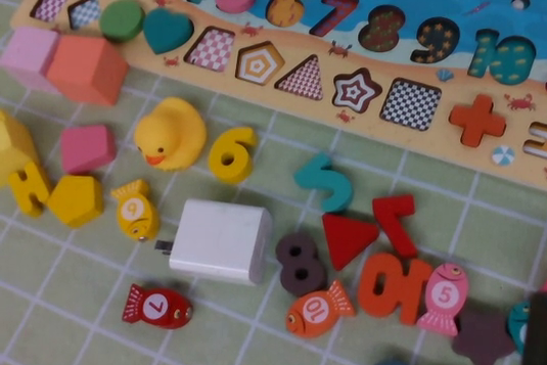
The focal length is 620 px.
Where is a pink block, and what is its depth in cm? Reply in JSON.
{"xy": [87, 146], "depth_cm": 44.9}
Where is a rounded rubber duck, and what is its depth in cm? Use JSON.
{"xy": [171, 134], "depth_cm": 41.7}
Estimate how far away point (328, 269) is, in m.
0.396
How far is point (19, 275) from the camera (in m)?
0.427
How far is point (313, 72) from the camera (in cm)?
45.6
